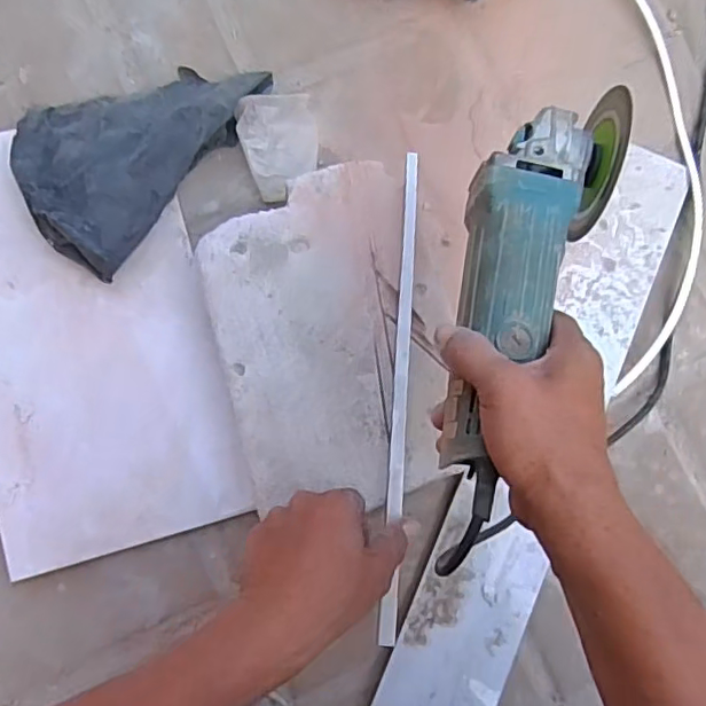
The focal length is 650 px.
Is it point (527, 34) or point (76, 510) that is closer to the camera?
point (76, 510)

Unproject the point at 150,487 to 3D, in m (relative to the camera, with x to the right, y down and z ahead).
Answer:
(-0.179, 0.119, 0.577)

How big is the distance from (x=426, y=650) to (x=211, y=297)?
35.5 centimetres

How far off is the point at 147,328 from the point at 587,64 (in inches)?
19.97

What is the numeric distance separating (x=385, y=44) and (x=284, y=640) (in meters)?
0.56

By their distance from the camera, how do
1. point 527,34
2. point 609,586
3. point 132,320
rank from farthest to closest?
point 527,34 > point 132,320 > point 609,586

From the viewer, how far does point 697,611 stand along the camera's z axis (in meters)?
0.30

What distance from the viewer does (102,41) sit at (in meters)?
0.64

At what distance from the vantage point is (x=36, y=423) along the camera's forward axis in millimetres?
572

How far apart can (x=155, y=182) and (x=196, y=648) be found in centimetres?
37.5

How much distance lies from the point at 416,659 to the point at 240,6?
2.108 feet

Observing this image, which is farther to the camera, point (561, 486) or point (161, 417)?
point (161, 417)

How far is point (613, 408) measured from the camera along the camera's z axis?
0.61 metres

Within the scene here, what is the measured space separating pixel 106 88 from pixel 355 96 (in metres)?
0.24

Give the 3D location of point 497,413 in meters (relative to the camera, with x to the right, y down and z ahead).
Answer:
(0.077, 0.032, 0.349)

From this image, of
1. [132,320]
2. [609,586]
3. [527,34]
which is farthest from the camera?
[527,34]

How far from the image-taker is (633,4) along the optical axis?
0.67 meters

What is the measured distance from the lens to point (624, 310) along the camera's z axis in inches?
24.44

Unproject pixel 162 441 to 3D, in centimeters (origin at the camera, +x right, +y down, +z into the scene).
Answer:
(-17.1, 8.0, 58.5)

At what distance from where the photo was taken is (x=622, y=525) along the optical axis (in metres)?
0.32

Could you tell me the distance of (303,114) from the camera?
603mm

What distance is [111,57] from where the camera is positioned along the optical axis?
0.64m

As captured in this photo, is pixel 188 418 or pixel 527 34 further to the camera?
pixel 527 34
